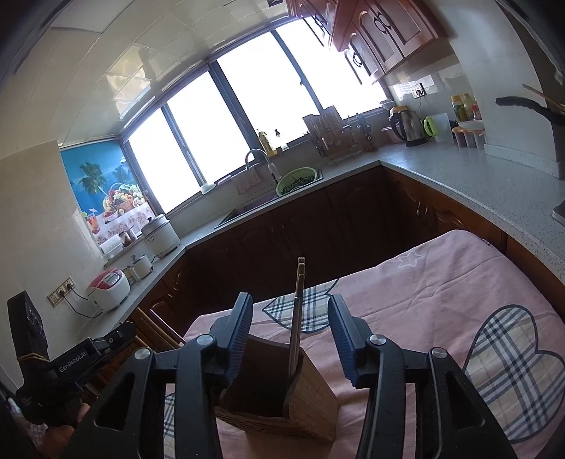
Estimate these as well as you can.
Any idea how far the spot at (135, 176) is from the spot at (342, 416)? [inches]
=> 97.4 in
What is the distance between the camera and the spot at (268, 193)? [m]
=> 1.620 m
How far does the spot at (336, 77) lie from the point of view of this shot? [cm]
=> 140.6 cm
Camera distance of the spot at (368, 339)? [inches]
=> 3.0 in
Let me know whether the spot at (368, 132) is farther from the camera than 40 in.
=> yes
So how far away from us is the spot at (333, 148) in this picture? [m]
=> 1.584 m
